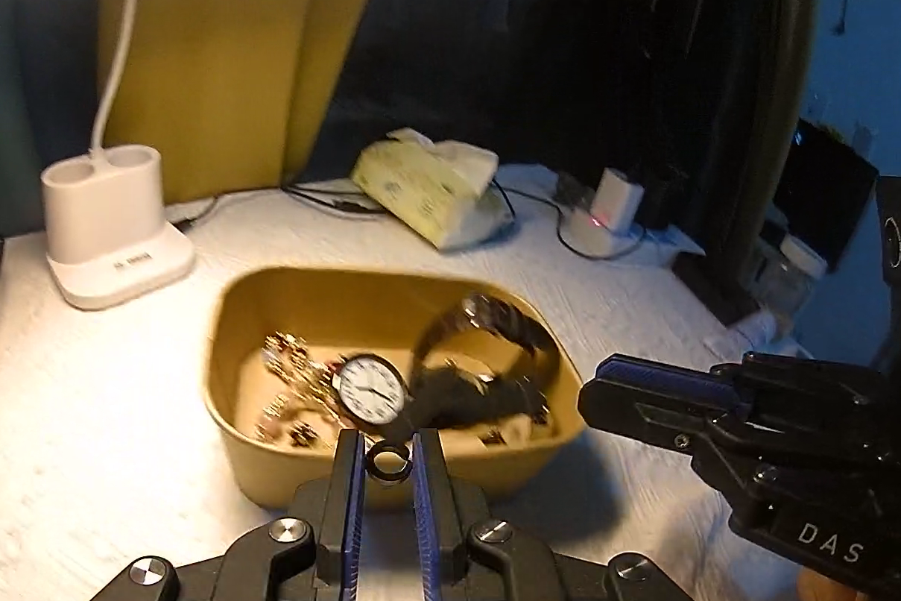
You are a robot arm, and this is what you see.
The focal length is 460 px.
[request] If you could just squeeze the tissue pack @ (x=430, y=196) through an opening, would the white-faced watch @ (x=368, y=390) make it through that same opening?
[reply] Yes.
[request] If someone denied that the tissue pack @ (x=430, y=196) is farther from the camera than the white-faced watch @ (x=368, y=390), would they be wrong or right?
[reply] Wrong.
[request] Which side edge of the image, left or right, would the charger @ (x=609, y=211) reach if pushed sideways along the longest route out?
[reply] Left.
